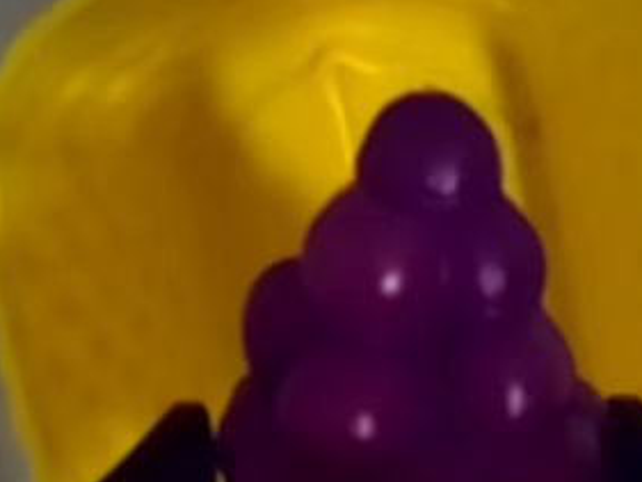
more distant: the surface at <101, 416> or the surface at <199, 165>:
the surface at <199, 165>
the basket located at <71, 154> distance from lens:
0.263 m
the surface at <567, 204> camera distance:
0.295 m
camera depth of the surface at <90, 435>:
0.259 m
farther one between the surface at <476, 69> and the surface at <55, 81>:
the surface at <476, 69>
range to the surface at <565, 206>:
0.298 m
